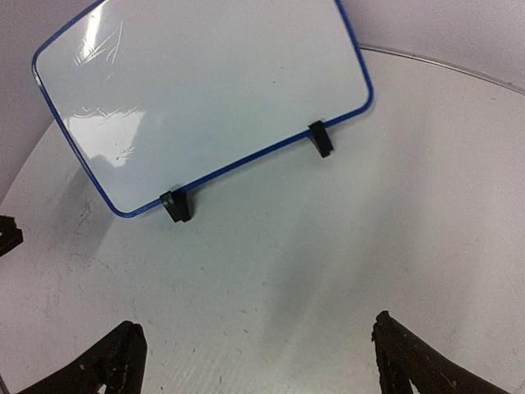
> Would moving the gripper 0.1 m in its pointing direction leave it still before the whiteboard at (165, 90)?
yes
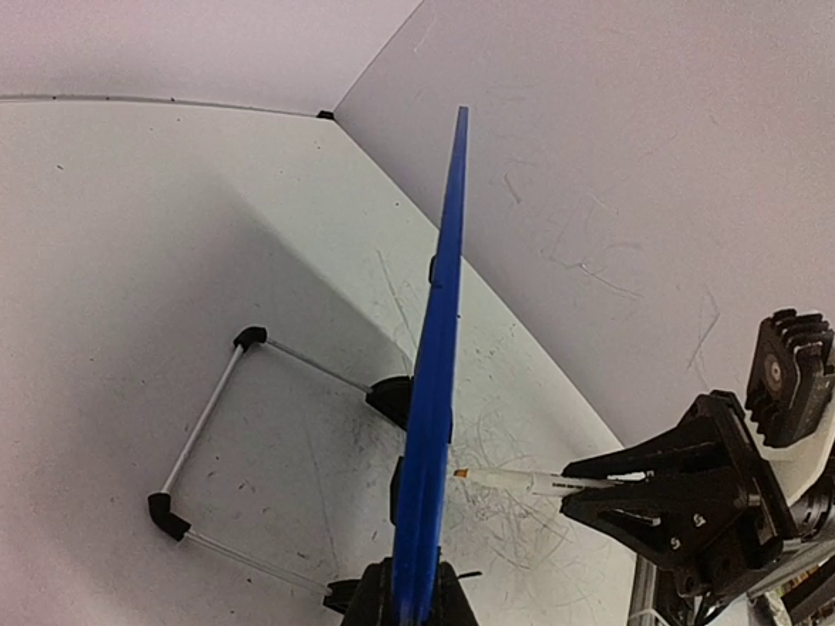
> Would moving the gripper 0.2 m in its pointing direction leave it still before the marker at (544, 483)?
no
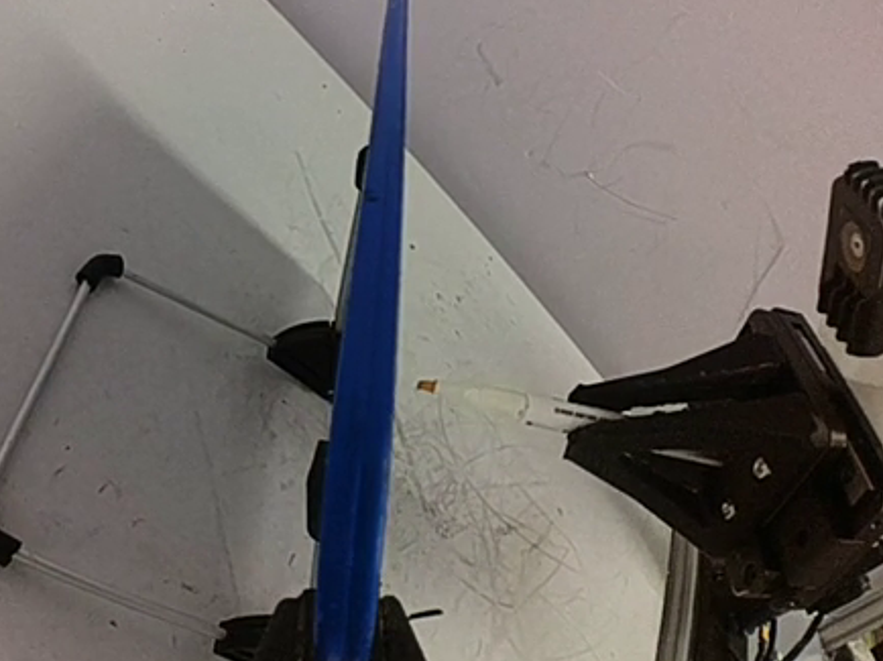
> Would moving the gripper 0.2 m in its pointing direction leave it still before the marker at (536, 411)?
no
